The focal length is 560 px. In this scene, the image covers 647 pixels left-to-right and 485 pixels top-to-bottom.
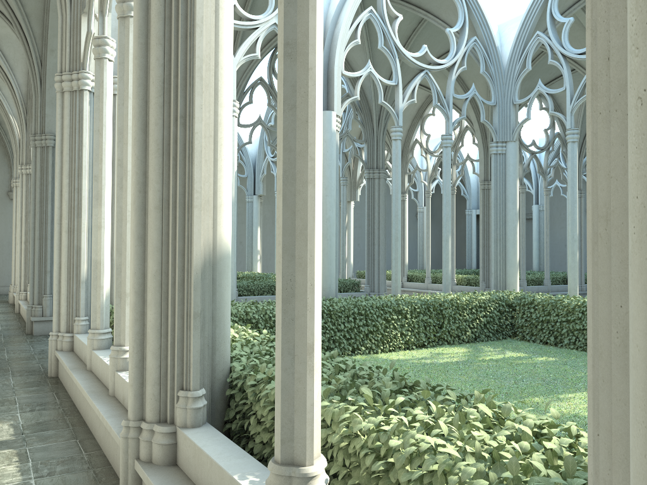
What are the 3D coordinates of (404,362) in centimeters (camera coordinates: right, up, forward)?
(117, -175, 813)

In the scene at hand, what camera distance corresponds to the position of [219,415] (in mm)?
3735

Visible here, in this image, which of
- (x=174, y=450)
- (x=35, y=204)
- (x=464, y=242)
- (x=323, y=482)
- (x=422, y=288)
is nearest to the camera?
(x=323, y=482)

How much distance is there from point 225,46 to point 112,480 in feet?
10.5

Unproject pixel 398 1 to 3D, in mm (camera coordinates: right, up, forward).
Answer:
(1696, 5461, 12694)

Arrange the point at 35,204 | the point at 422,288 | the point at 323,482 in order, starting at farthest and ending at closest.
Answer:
the point at 422,288 > the point at 35,204 > the point at 323,482

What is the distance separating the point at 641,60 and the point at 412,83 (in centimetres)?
1026

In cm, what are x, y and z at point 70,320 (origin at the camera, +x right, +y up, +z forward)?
(-336, -103, 743)

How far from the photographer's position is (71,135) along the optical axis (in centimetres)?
751

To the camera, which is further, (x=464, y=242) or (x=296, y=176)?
(x=464, y=242)

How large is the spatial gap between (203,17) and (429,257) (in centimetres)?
1808

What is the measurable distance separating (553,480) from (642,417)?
3.27ft

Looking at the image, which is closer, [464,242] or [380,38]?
[380,38]

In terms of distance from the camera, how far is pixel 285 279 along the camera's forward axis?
2263 mm

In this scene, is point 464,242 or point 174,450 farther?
point 464,242

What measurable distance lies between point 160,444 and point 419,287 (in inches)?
723

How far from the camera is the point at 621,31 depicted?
1.03 metres

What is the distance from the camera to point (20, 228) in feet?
50.6

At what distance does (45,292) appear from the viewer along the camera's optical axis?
1133 centimetres

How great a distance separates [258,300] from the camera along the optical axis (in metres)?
14.0

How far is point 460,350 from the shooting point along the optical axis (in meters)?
9.26

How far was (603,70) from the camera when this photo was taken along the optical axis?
3.59 feet

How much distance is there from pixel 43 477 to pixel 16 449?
79 centimetres
